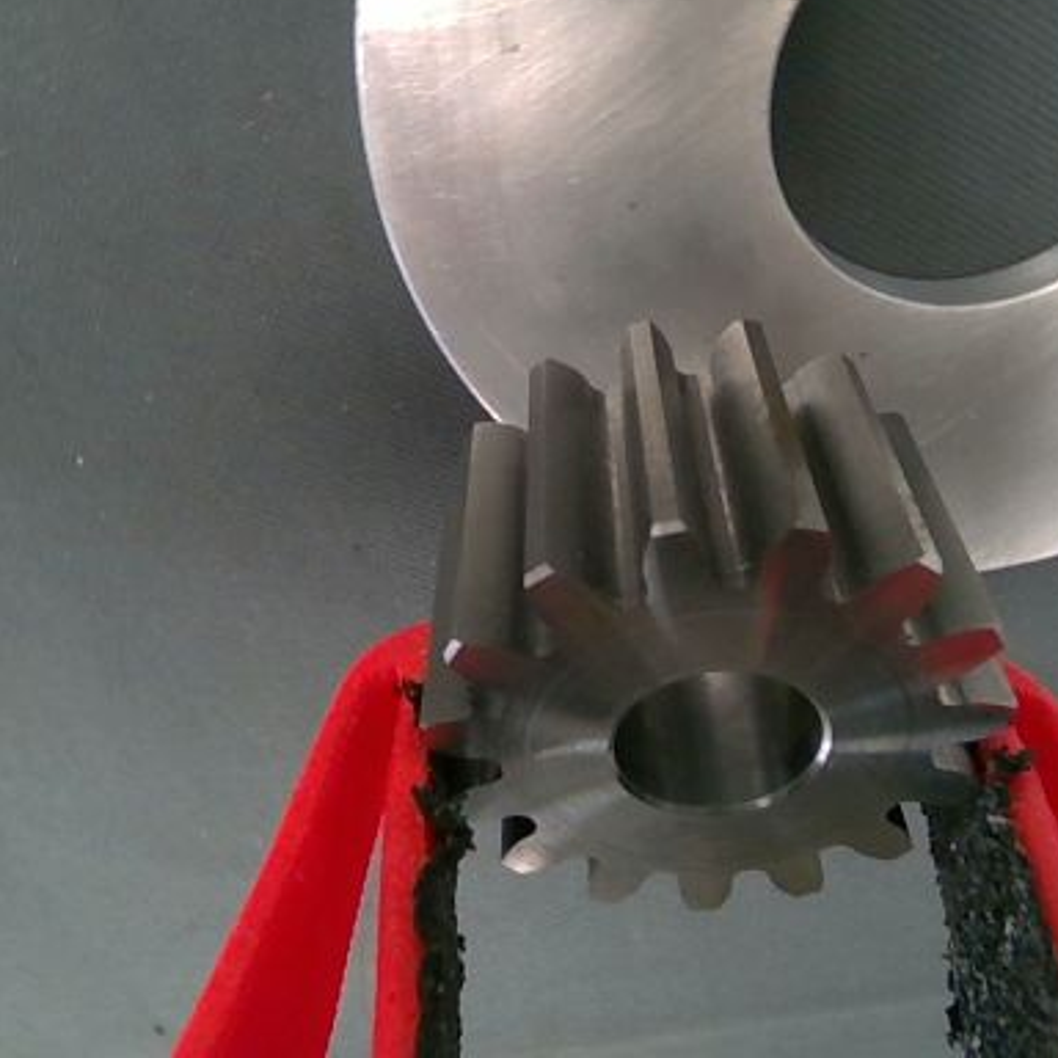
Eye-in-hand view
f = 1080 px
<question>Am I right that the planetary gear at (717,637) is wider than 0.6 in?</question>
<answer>Yes.</answer>
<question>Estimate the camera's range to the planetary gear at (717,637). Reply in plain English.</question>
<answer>The planetary gear at (717,637) appears at a camera distance of 71 mm.</answer>
